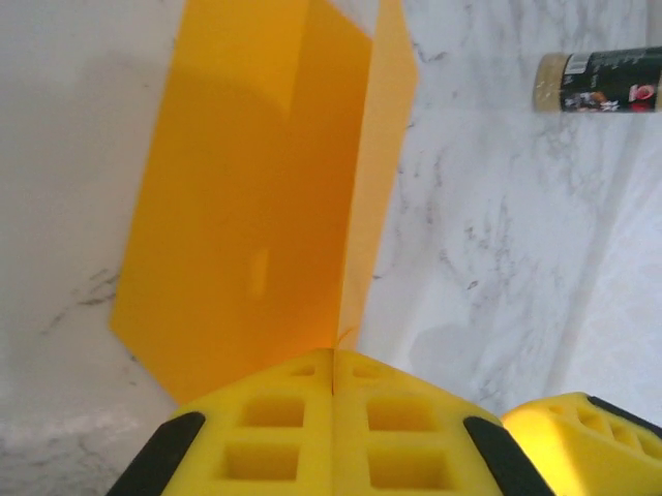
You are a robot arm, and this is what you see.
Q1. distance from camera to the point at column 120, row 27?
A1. Around 0.082m.

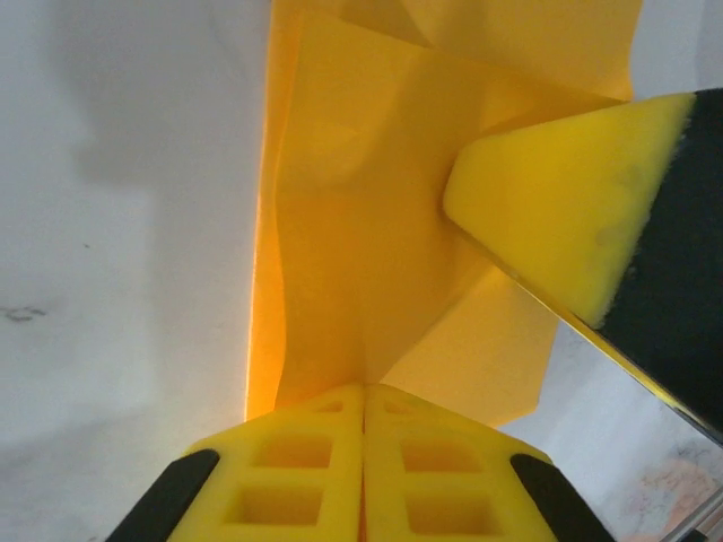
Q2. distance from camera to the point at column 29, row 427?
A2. Around 0.062m.

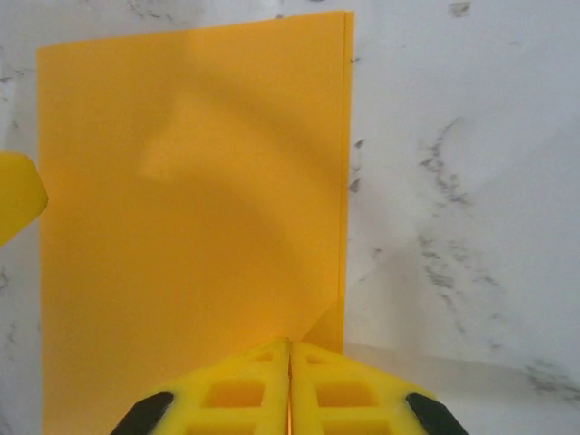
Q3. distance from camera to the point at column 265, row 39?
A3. Around 0.091m.

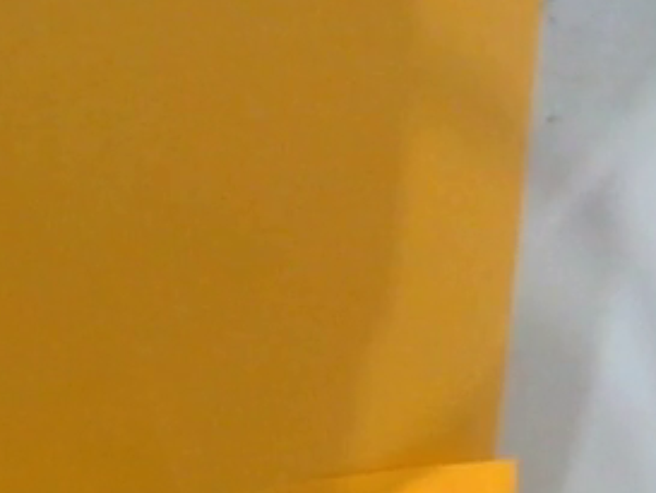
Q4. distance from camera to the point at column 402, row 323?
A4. Around 0.108m.

